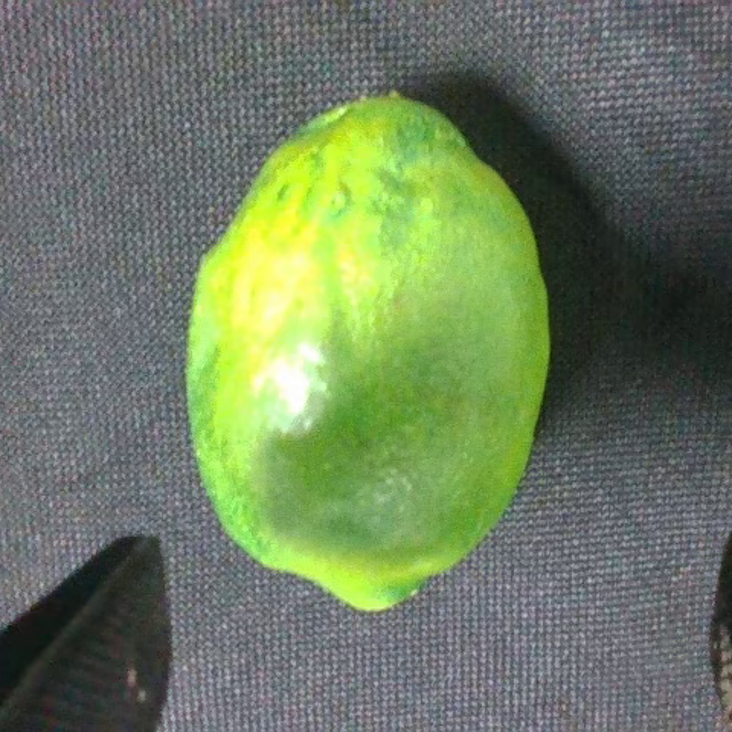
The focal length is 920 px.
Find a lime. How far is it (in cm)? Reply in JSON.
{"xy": [368, 342], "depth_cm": 13.8}
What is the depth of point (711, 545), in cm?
20.2
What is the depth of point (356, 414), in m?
0.140
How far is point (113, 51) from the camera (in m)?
0.186
